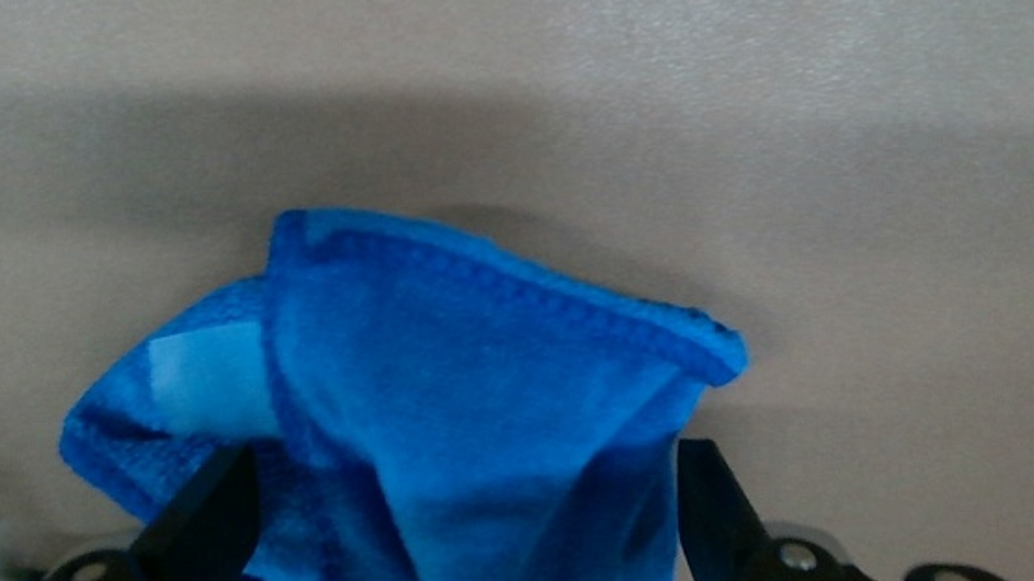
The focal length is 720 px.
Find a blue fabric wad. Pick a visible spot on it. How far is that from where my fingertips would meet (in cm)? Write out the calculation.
Where the fingertips would meet: pixel (467, 457), depth ~ 16.4 cm
Blue fabric wad: pixel (459, 414), depth ~ 13.4 cm
Ahead = object depth - fingertip depth = 13.4 - 16.4 = -3.0 cm
Right of the fingertips ~ 0.0 cm
Down from the fingertips ~ -1.9 cm
Total distance = sqrt(ahead**2 + right**2 + down**2) = sqrt((-3.0)**2 + 0.0**2 + (-1.9)**2) = 3.6 cm
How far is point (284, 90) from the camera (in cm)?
15.2
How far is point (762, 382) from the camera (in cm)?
16.2
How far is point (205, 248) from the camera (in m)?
0.16
